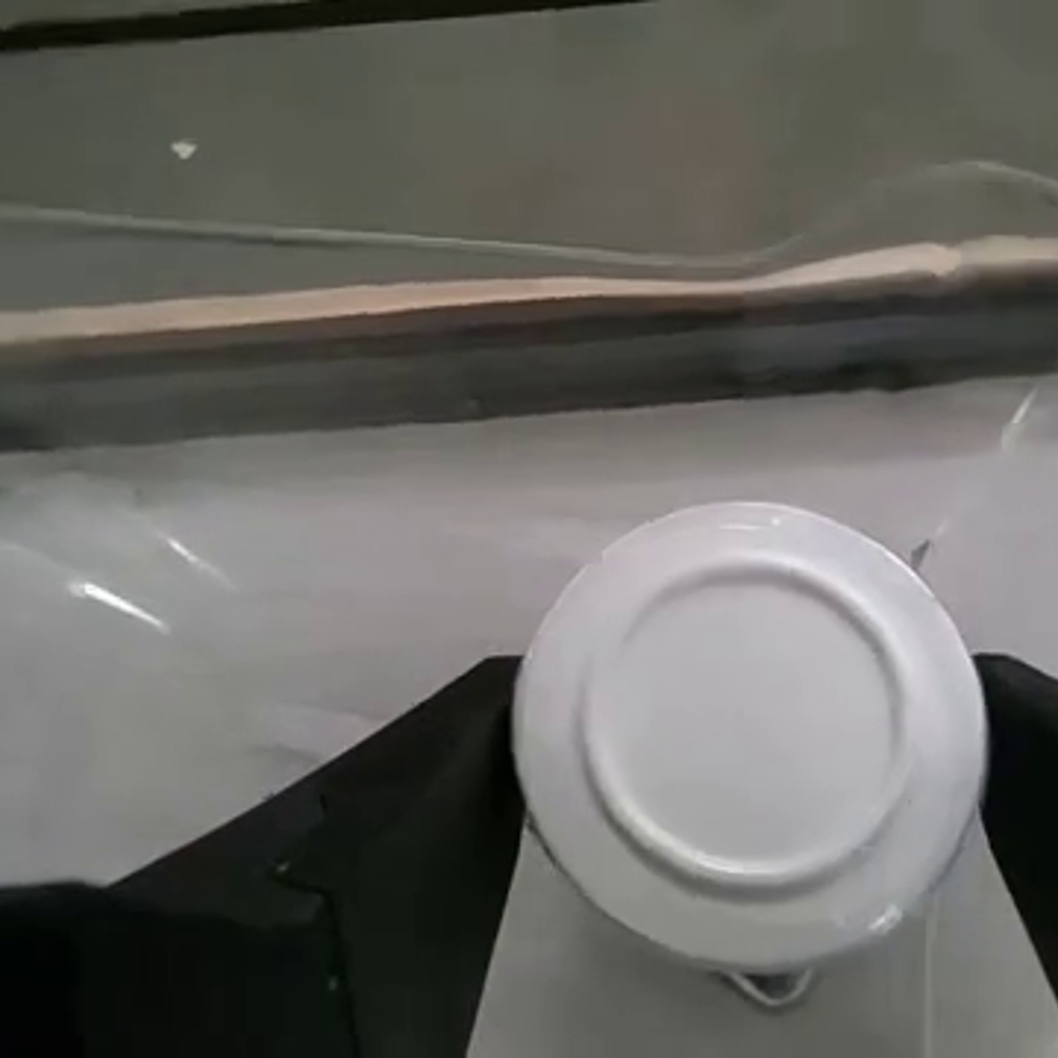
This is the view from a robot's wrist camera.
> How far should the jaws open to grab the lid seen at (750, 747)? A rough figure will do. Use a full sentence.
A gripper closing on the lid seen at (750, 747) needs an opening of about 4cm.
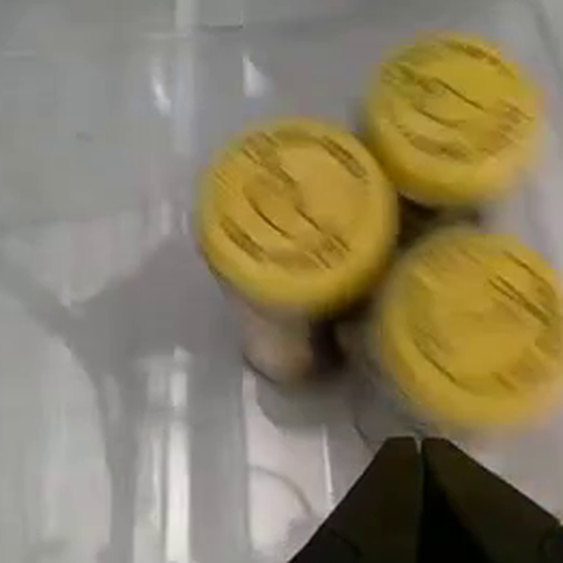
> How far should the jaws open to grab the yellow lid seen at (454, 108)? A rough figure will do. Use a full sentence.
A gripper closing on the yellow lid seen at (454, 108) needs an opening of about 5cm.
